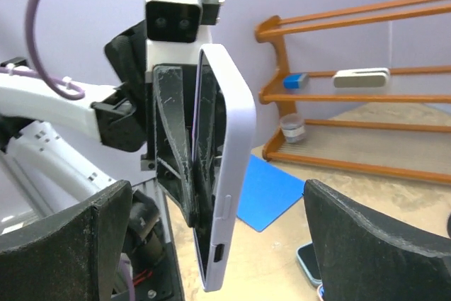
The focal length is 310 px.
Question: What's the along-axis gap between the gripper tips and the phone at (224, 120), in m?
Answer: Close to 0.013 m.

